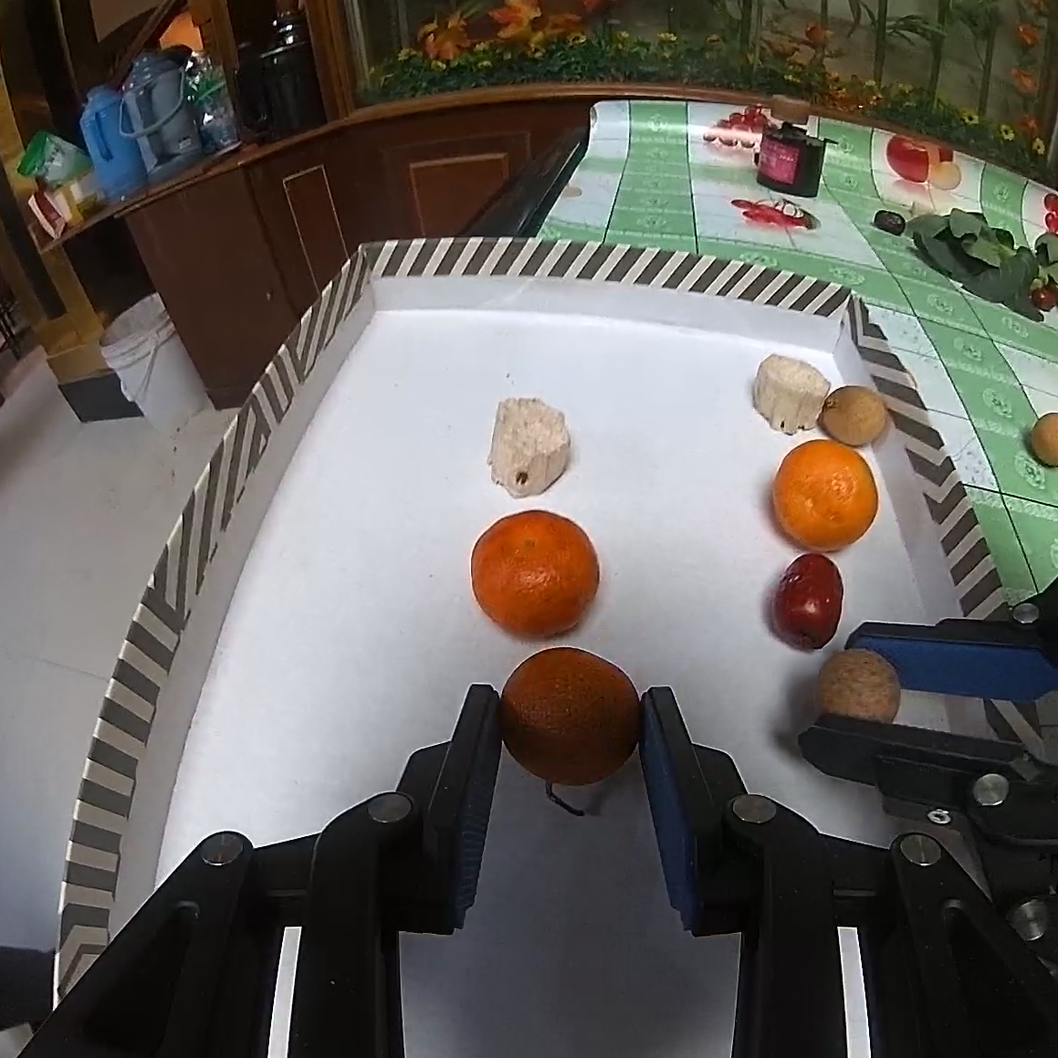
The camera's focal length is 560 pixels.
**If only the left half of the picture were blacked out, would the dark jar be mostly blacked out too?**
no

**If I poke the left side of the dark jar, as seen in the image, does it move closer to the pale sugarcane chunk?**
no

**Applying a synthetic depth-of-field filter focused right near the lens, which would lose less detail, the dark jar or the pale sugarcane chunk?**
the pale sugarcane chunk

